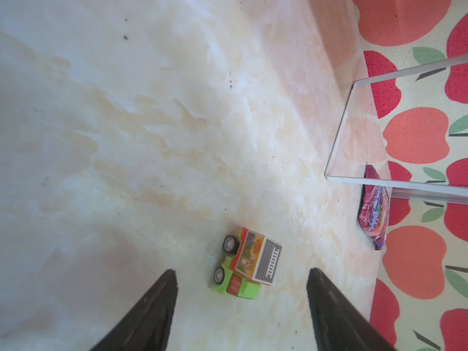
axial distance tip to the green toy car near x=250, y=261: 0.04 metres
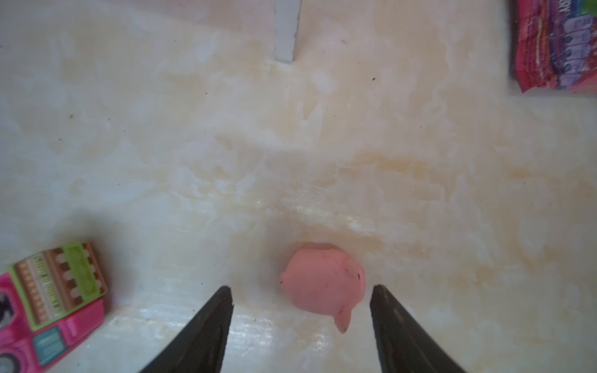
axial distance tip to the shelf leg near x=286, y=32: 0.07 metres
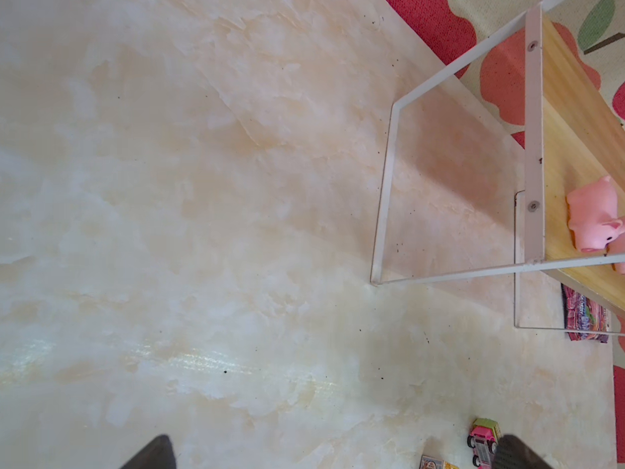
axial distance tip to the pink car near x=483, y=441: 0.20 metres
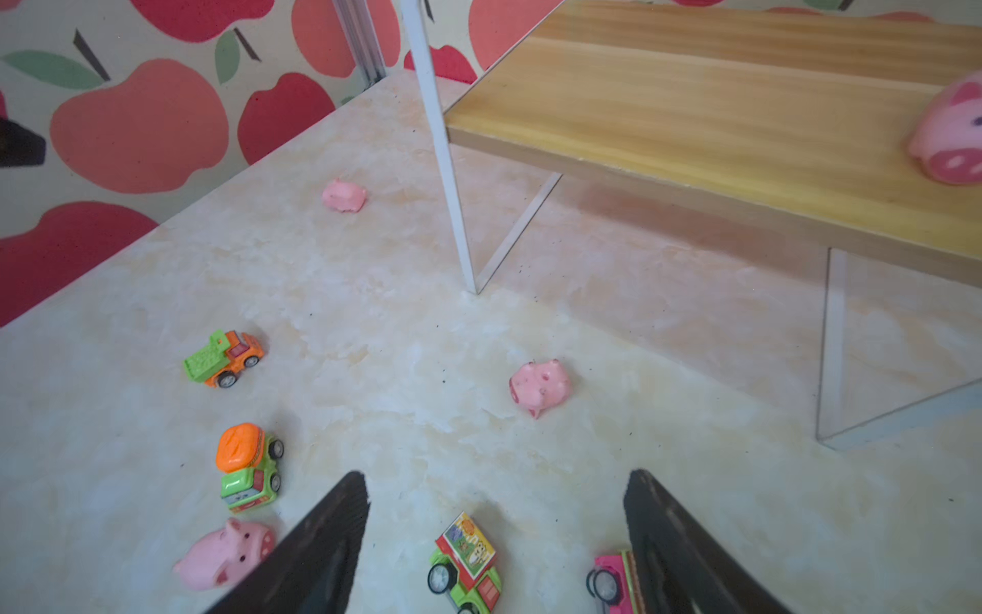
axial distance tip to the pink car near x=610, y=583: 0.04 metres
